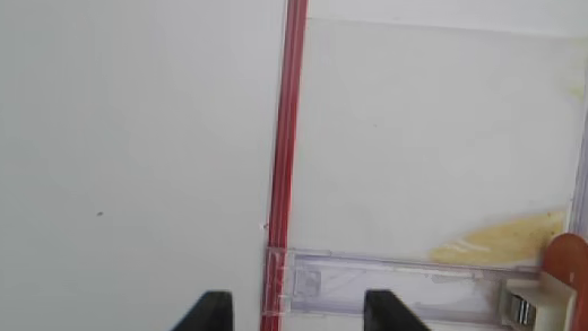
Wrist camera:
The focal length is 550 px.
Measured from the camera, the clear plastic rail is 31.4 centimeters away.
